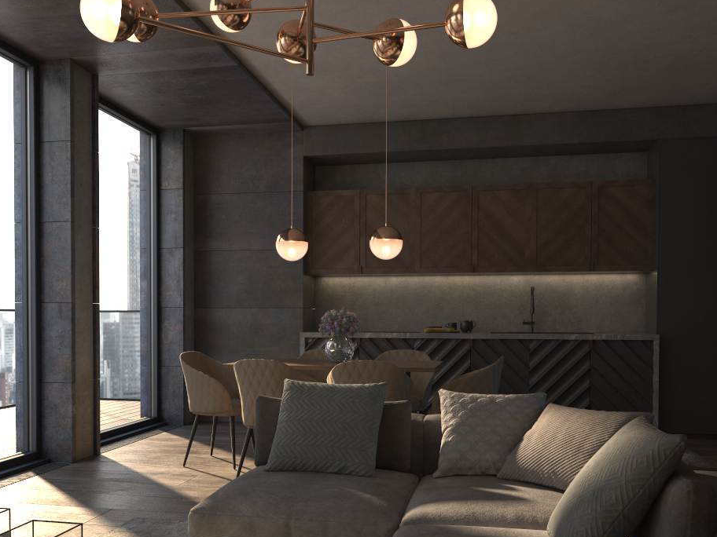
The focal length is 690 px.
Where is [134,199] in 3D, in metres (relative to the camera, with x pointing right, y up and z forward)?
(-2.14, 0.65, 6.71)

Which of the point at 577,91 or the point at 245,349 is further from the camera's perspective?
the point at 245,349

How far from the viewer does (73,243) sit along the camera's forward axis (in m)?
5.18

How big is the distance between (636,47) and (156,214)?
4.56m

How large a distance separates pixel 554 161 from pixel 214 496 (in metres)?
5.53

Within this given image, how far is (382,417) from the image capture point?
129 inches

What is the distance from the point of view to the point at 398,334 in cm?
679

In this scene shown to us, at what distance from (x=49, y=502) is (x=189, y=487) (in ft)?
2.72

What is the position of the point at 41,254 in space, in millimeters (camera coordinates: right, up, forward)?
(-2376, 101, 5197)

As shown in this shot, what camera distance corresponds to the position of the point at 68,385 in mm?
5082

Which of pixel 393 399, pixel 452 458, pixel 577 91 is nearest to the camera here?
pixel 452 458

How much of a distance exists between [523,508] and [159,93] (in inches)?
191

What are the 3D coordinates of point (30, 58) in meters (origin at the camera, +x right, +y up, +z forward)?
(-2.40, 1.53, 5.21)

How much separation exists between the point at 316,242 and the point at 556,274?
248cm

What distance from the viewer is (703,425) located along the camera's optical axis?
6.29m

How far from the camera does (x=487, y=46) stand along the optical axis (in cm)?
520

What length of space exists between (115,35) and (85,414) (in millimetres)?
3705

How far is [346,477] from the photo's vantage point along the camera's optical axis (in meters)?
2.98

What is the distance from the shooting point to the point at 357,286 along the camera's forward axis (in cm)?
751

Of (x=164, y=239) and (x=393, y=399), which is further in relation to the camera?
(x=164, y=239)

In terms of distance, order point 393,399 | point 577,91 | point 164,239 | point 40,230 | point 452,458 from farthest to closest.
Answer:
point 164,239, point 577,91, point 40,230, point 393,399, point 452,458

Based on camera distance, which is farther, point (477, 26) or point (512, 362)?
point (512, 362)

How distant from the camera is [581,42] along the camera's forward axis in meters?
5.12
